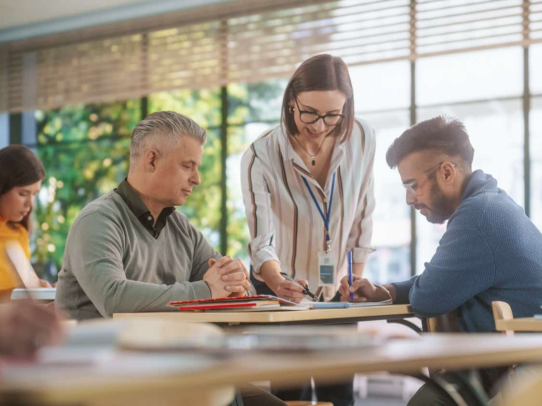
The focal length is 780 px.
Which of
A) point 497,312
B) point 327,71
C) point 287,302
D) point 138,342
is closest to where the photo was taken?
point 138,342

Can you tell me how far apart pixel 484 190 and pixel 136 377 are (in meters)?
1.78

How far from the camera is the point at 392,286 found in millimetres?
2671

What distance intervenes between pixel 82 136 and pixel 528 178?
4105 mm

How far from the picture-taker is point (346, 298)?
2703 millimetres

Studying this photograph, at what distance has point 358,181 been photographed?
2994 mm

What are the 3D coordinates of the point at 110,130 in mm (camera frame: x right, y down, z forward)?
(-1463, -667, 7170)

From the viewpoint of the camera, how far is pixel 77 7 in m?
6.81

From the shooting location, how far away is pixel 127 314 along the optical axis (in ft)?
6.88

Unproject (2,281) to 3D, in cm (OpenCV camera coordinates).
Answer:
(-125, 37, 368)

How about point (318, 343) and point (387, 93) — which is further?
point (387, 93)

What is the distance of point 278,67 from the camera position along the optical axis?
6.24m

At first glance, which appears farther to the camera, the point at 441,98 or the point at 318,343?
the point at 441,98

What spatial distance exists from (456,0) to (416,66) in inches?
22.1

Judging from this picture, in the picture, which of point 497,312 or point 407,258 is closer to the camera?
point 497,312

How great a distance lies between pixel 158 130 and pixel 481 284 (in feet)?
3.74

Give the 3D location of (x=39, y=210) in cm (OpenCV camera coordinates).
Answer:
(-217, 7, 742)

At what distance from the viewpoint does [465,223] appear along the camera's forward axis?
219 centimetres

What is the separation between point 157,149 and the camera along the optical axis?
8.33ft

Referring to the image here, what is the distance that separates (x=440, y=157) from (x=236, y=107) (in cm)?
416

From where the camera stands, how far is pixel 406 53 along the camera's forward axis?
5705 mm

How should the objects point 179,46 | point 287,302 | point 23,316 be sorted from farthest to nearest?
point 179,46 → point 287,302 → point 23,316

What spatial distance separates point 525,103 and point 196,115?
278 centimetres
